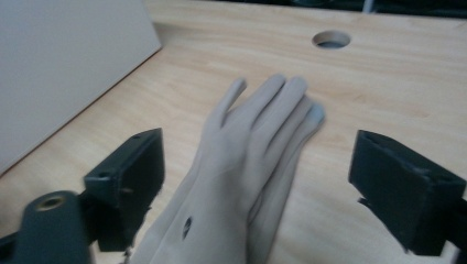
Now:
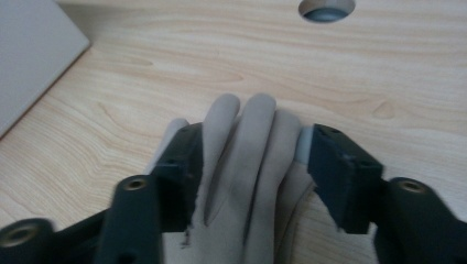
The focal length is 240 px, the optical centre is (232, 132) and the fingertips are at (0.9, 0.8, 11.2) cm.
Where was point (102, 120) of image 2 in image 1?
[172, 93]
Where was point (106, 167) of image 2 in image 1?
[175, 119]
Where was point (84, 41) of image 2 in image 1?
[158, 45]
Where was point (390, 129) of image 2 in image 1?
[361, 109]
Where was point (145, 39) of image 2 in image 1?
[203, 48]
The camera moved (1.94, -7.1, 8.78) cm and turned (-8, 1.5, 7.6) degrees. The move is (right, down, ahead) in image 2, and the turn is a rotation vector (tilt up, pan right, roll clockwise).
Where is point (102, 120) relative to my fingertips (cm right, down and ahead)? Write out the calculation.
Match in image 1: (172, 93)
Lens distortion: small
With the camera's turn undone = (172, 93) rotated by (8, -1.5, -7.6) degrees = (156, 66)
Disparity in x = 156 - 102 = 54 px
Pixels from centre = 156 - 232 = -76 px
Depth = (focal length * move right - pixels from centre * move ahead) / disparity = (240 * 1.94 - (-76) * 8.78) / 54 = (465.6 - (-667.28)) / 54 = 1132.88 / 54 = 21.0 cm
Right of the camera = (x - centre x) * depth / focal length = (102 - 232) * 21.0 / 240 = -11.4 cm
Down from the camera = (y - centre y) * depth / focal length = (120 - 132) * 21.0 / 240 = -1.1 cm
From the fingertips = (right, down, depth) - fingertips = (-11.4, -1.1, 21.0) - (0.9, 0.8, 11.2) = (-12.3, -1.9, 9.8) cm
Between the fingers? no
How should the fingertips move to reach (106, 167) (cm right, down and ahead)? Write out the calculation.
Match in image 1: (175, 119)
Lens distortion: small
With the camera's turn undone = (175, 119) rotated by (8, -1.5, -7.6) degrees = (164, 93)
Disparity in y = 93 - 167 = -74 px
Pixels from centre = 93 - 132 = -39 px
Depth = (focal length * move down - pixels from centre * move ahead) / disparity = (240 * (-7.1) - (-39) * 8.78) / (-74) = (-1704 - (-342.42)) / (-74) = -1361.58 / (-74) = 18.4 cm
Right of the camera = (x - centre x) * depth / focal length = (106 - 232) * 18.4 / 240 = -9.7 cm
Down from the camera = (y - centre y) * depth / focal length = (167 - 132) * 18.4 / 240 = 2.7 cm
From the fingertips = (right, down, depth) - fingertips = (-9.7, 2.7, 18.4) - (0.9, 0.8, 11.2) = (-10.6, 1.9, 7.2) cm
Between the fingers? no
